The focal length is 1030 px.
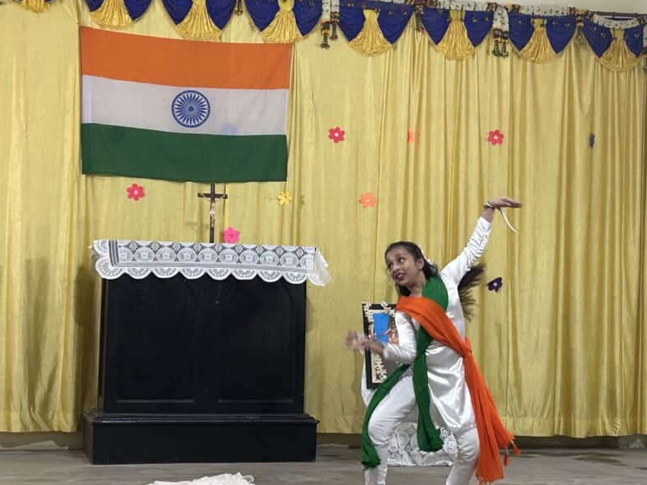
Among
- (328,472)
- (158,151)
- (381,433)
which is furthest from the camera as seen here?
(158,151)

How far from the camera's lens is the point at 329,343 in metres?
7.21

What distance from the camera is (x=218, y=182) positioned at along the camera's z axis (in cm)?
712

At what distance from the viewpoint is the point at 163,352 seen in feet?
20.6

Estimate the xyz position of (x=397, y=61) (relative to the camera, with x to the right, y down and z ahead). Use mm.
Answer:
(537, -1308, 7467)

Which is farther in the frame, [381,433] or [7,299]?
[7,299]

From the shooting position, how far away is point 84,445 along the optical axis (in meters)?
6.76

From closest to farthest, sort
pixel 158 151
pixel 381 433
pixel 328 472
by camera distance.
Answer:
1. pixel 381 433
2. pixel 328 472
3. pixel 158 151

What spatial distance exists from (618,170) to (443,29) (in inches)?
66.2

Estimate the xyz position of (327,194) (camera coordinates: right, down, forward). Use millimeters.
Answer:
(26, -339, 7287)

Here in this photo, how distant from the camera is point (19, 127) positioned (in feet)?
22.4

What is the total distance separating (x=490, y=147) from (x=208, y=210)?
83.3 inches

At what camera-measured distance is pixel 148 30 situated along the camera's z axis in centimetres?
714

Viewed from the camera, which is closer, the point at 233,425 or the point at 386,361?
the point at 386,361

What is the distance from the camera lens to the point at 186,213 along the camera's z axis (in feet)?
23.3

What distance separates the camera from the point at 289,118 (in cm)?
725

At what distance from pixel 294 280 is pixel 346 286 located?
0.91 metres

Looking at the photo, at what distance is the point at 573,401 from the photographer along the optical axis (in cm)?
748

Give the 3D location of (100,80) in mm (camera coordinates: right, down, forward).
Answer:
(-1505, -1099, 6999)

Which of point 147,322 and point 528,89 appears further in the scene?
point 528,89

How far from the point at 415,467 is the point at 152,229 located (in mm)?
2364

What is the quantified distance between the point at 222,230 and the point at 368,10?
191 cm

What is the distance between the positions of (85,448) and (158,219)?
5.20ft
